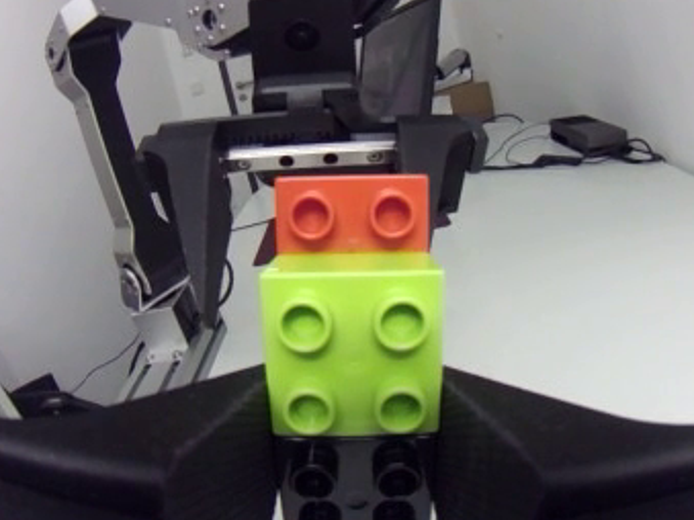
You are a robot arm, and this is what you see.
[request] How far back from the lens is the green brick at x=353, y=347?
[reply] 8.4 cm
[request] Which is further into the scene, pixel x=521, y=349 or pixel x=410, y=379?
[reply] Pixel x=521, y=349
[request] Quick one: pixel x=629, y=316 nearer the lens than pixel x=422, y=293?
[reply] No
[request] So how far is the green brick at x=353, y=347 from pixel x=629, y=316?
[reply] 47.7 cm
[request] Calculate the distance from pixel x=410, y=379 to pixel x=641, y=316.
[reply] 46.9 cm
[request] Can you tell if pixel x=406, y=330 is closer to the camera than pixel x=641, y=316?
[reply] Yes
[request] Say whether pixel x=66, y=228 is located less than 80 cm from the camera that shot this.
[reply] No
[request] Estimate how far pixel x=66, y=228 lies from pixel x=521, y=349 in the physical scene.
[reply] 164.1 cm
